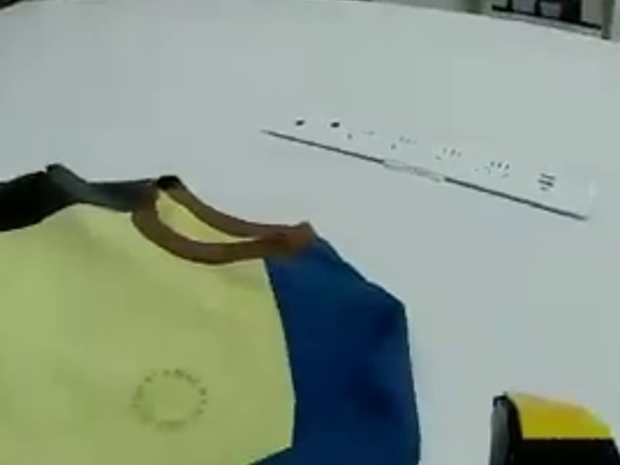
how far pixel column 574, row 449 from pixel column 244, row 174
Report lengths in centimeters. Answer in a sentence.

Measured in 3D, the distance from pixel column 574, row 449 to pixel column 244, row 174 is 33.7 cm.

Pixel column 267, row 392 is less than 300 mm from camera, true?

Yes.

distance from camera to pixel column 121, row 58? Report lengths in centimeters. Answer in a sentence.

From the lens, pixel column 121, row 58 is about 67.7 cm away.

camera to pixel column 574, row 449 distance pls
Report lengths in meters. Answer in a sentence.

From the viewpoint of this photo, pixel column 574, row 449 is 0.081 m away.

